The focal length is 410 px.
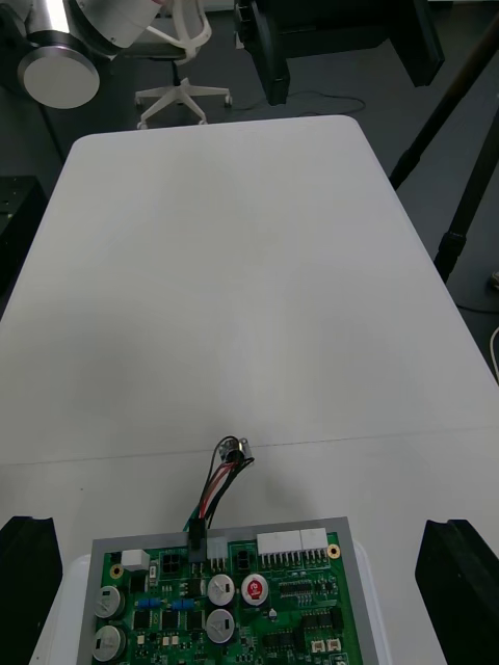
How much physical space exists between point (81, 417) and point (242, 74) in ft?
11.447

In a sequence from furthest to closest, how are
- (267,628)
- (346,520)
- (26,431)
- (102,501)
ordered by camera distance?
1. (26,431)
2. (102,501)
3. (346,520)
4. (267,628)

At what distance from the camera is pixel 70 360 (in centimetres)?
60.6

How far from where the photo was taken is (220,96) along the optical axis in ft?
9.803

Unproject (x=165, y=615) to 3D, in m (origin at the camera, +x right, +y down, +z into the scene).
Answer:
(-0.052, 0.190, 0.271)

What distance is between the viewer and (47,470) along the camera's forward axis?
1.648 ft

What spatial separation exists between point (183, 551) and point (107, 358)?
1.207ft

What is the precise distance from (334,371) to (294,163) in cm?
54.8

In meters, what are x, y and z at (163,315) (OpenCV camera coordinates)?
(-0.127, -0.029, 0.651)

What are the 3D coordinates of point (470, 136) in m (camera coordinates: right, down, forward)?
(1.401, -1.219, 2.498)

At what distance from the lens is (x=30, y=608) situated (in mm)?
86

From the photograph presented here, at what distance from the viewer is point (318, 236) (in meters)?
0.750

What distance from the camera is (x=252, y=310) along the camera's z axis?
64.9 centimetres

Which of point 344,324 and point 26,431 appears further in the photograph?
point 344,324

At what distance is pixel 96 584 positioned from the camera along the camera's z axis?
0.915ft

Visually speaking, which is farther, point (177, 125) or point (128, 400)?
point (177, 125)

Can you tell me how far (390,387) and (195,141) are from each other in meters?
0.766

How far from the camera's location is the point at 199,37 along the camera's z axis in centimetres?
230.5

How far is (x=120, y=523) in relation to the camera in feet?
1.504

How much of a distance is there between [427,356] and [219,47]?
4.072 meters

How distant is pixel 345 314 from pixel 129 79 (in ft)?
10.853

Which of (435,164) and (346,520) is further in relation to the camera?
(435,164)

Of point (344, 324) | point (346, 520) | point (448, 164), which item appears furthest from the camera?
point (448, 164)
